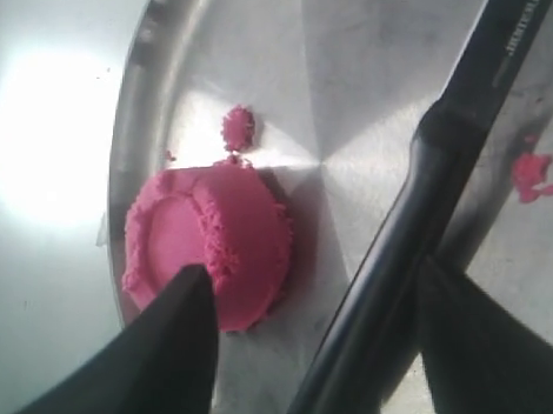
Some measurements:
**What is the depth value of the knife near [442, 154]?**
6.6 inches

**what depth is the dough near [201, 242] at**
8.6 inches

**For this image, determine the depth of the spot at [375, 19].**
8.3 inches

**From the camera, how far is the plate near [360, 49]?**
8.5 inches

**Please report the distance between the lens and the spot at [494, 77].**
6.3 inches

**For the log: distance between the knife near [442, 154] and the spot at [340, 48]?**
3.0 inches

